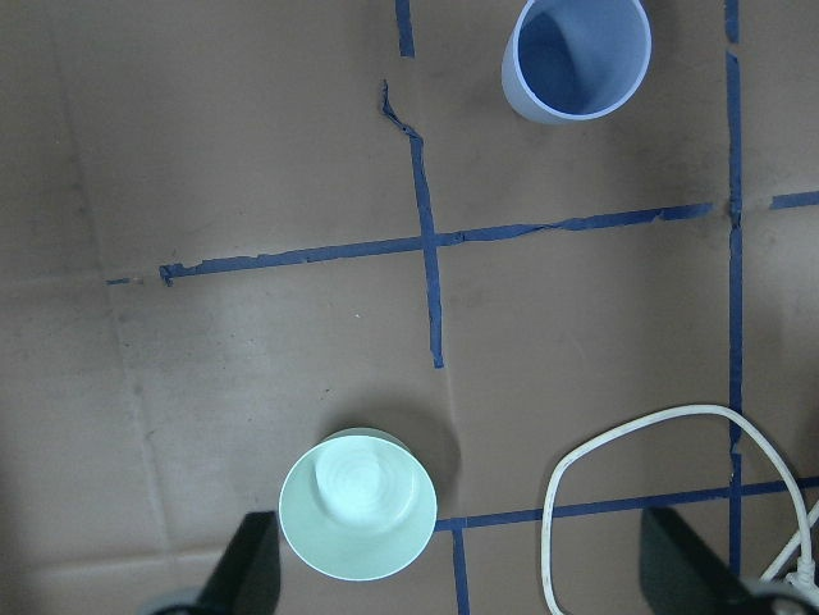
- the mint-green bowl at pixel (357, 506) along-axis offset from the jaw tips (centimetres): 32.1
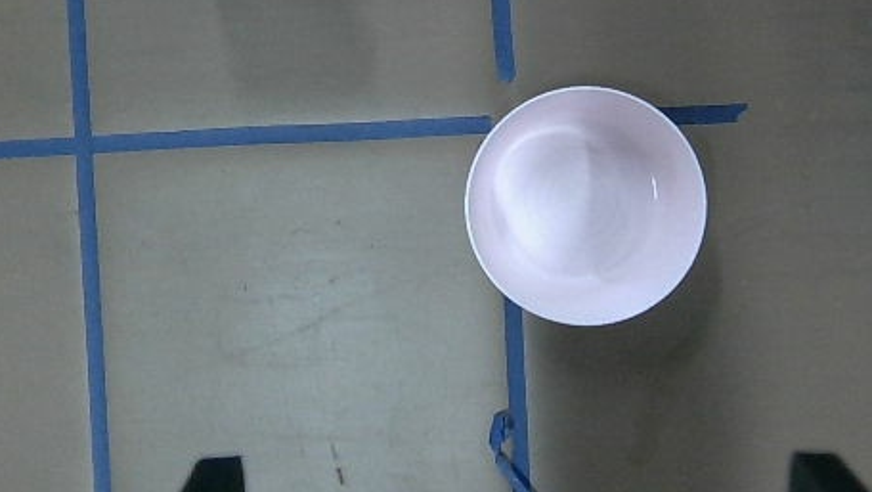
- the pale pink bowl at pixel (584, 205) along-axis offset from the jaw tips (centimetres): 32.3
